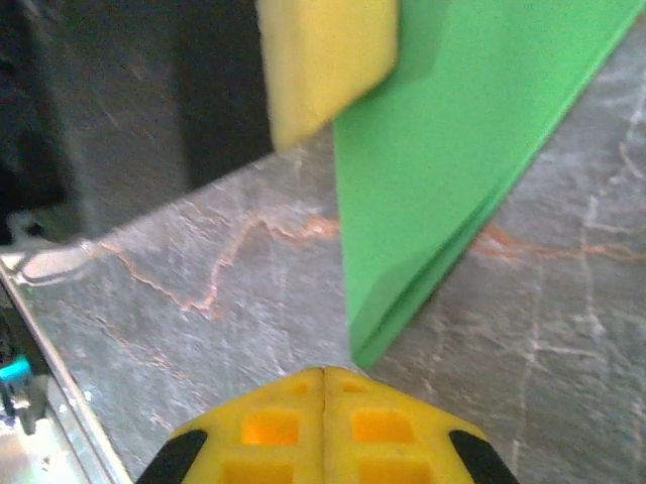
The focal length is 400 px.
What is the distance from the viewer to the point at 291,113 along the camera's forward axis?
0.209 feet

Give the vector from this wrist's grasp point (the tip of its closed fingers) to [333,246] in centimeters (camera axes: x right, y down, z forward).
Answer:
(0.1, -3.3, 0.8)

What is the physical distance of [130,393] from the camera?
192mm

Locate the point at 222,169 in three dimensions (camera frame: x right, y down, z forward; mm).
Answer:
(-17, -11, 64)

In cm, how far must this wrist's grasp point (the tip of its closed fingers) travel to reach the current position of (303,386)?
1.5

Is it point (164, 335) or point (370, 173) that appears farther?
point (164, 335)

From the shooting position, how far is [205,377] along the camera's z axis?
14.7 centimetres

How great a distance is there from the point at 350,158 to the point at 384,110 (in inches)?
0.55

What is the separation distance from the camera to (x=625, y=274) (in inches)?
2.51

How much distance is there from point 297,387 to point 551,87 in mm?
72

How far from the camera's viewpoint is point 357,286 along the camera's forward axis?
9.5 cm

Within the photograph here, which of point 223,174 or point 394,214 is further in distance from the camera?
point 394,214

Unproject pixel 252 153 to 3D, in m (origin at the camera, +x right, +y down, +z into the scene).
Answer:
(-0.012, -0.014, 0.064)

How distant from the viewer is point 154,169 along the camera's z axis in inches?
2.39

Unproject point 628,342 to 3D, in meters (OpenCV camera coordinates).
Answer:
(0.049, 0.017, 0.064)

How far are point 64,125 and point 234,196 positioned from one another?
0.071 meters

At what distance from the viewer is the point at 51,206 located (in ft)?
0.201

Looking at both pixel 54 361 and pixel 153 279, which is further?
pixel 54 361

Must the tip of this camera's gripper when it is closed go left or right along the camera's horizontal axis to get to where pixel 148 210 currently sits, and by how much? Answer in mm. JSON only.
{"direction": "left", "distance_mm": 29}

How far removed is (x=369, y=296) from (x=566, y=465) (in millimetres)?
49

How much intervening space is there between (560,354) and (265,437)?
0.183 feet

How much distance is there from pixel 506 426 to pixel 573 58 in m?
0.069

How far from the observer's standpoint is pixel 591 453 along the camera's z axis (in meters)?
0.069

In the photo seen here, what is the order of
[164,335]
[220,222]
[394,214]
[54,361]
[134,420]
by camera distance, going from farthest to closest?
[54,361] > [134,420] > [164,335] > [220,222] > [394,214]

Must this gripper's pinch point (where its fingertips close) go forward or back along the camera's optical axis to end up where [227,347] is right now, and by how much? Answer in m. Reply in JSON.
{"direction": "forward", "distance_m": 0.043}

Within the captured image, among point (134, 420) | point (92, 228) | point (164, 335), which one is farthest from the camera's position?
point (134, 420)

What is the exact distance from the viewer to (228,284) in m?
0.132
